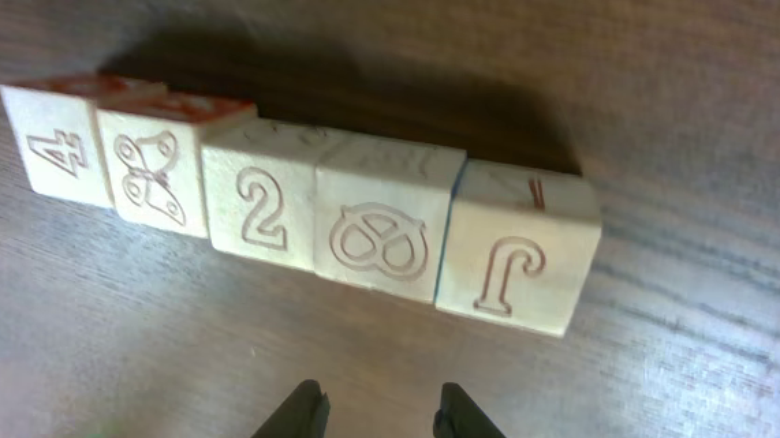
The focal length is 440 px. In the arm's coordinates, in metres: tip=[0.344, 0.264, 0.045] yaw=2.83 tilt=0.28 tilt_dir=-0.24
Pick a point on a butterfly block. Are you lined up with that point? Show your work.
Butterfly block: pixel (155, 128)
Spot straight below the gripper: (423, 280)
Gap right in the image: about -0.063 m
Gap up in the image: about 0.050 m
Image right, in the arm's axes = (cos(yaw), sin(yaw)) = (cos(2.83), sin(2.83)) = (-0.952, 0.307)
Image up, in the arm's axes = (-sin(yaw), cos(yaw)) = (-0.307, -0.952)
Move = gap right * image right + gap up * image up = -0.063 * (-0.952, 0.307) + 0.050 * (-0.307, -0.952) = (0.045, -0.067) m
New position = tip + move = (0.344, 0.264) + (0.045, -0.067) = (0.389, 0.197) m
Length of the move = sqrt(0.045^2 + (-0.067)^2) = 0.081 m
Lined up (within 0.02 m)? 0.081 >= 0.02, so no
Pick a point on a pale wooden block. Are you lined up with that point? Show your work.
Pale wooden block: pixel (525, 228)
Spot straight below the gripper: (423, 280)
Gap right in the image: about 0.025 m
Gap up in the image: about 0.035 m
Image right, in the arm's axes = (cos(yaw), sin(yaw)) = (cos(2.83), sin(2.83)) = (-0.952, 0.307)
Image up, in the arm's axes = (-sin(yaw), cos(yaw)) = (-0.307, -0.952)
Move = gap right * image right + gap up * image up = 0.025 * (-0.952, 0.307) + 0.035 * (-0.307, -0.952) = (-0.035, -0.026) m
New position = tip + move = (0.344, 0.264) + (-0.035, -0.026) = (0.309, 0.238) m
Length of the move = sqrt((-0.035)^2 + (-0.026)^2) = 0.044 m
Lined up (within 0.02 m)? 0.044 >= 0.02, so no
